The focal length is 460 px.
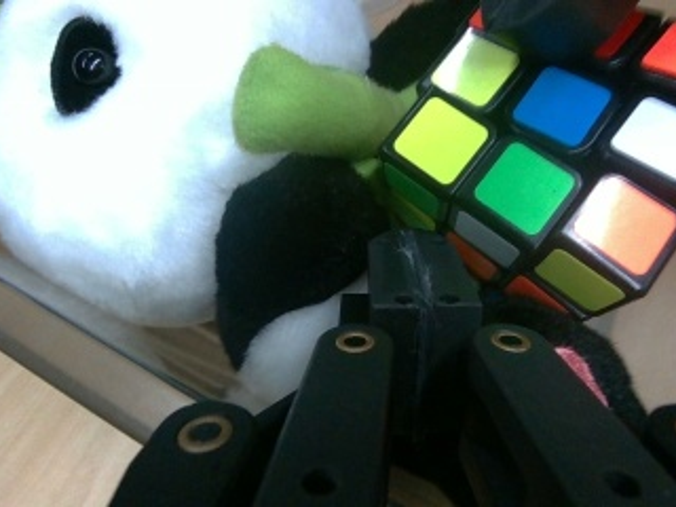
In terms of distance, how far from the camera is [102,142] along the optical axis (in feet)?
0.380

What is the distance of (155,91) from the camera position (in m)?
0.112

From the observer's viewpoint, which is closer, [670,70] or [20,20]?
[670,70]

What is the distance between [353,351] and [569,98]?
6.3 cm

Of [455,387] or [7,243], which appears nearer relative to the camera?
[455,387]

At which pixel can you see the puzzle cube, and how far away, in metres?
[550, 159], 0.075 metres

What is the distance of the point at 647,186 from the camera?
0.073 metres

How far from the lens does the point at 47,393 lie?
22.2 centimetres

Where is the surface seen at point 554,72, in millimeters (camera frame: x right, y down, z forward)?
(41, -34, 84)

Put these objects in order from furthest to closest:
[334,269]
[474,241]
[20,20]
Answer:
1. [20,20]
2. [334,269]
3. [474,241]

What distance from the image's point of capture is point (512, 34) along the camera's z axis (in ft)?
0.247

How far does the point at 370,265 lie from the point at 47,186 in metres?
0.088

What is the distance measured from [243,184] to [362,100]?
1.40 inches

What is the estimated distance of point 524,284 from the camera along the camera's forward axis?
0.275ft

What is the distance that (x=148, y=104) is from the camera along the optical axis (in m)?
0.112

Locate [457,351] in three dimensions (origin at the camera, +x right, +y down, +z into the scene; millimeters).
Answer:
(20, 16, 75)

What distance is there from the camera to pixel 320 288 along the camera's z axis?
0.347 feet

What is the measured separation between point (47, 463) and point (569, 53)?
0.817 feet
